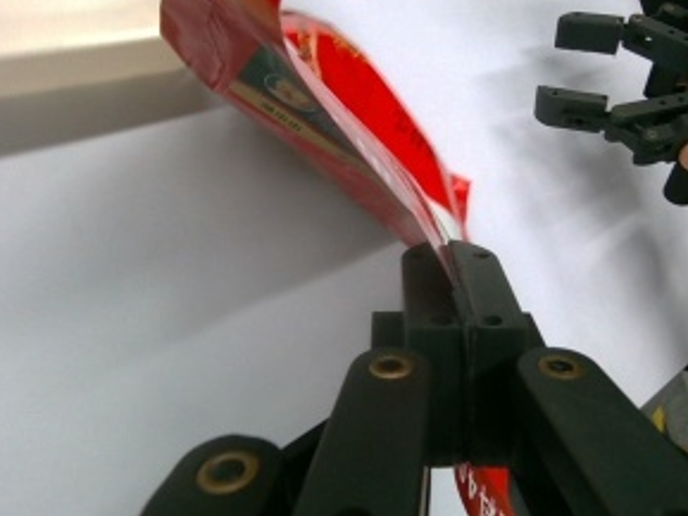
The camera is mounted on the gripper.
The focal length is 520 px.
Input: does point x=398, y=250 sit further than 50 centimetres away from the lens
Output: No.
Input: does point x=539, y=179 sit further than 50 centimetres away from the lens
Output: No.
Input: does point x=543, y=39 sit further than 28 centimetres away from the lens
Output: Yes.
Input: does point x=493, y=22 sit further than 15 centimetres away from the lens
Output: Yes.
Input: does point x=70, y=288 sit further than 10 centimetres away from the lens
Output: Yes.
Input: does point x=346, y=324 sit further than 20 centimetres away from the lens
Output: Yes.
